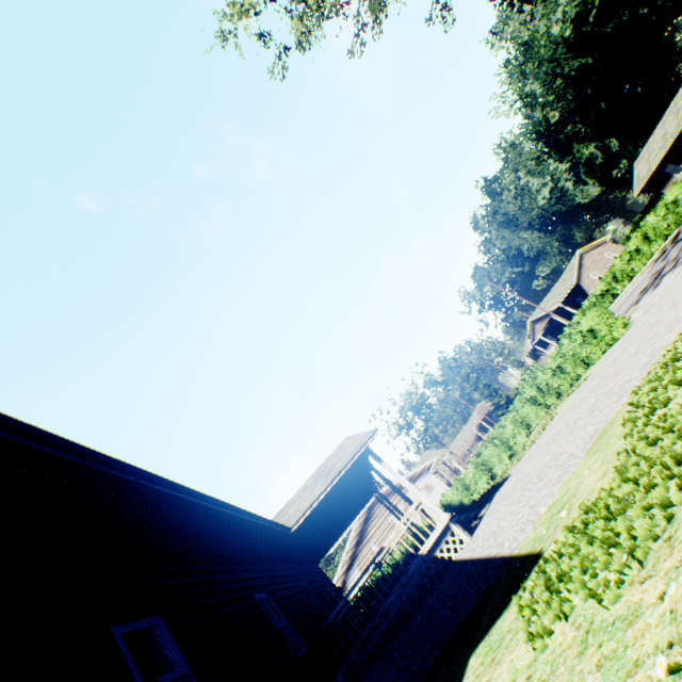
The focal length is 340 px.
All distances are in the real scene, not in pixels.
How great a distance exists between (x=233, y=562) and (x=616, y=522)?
8710 mm

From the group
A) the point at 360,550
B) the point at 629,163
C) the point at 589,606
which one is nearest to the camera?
the point at 589,606

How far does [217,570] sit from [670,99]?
76.3m

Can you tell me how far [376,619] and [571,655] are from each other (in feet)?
30.4

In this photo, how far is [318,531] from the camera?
14.4 metres

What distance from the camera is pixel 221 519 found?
643 centimetres

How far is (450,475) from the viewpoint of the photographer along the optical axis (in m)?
70.8

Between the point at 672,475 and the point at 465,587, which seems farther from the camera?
the point at 465,587

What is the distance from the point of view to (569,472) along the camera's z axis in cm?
638

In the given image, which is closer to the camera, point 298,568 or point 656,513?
point 656,513

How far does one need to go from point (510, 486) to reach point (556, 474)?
5.21 metres

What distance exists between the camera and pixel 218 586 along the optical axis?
6.97 m

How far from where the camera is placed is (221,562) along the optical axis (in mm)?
7988

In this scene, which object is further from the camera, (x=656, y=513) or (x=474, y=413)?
(x=474, y=413)

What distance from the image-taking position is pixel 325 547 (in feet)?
59.5

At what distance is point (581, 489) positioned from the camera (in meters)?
4.71

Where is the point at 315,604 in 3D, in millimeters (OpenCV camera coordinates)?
(-898, 9463, 12234)

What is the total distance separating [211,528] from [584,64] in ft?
216

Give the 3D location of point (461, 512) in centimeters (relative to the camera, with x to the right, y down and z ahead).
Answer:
(798, 1129, 2250)

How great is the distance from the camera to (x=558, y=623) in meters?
2.85

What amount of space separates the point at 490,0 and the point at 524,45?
8.58 meters

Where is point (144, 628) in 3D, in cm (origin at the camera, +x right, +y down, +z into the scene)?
(-251, 366, 435)

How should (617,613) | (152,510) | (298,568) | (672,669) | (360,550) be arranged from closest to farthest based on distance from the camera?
(672,669)
(617,613)
(152,510)
(298,568)
(360,550)
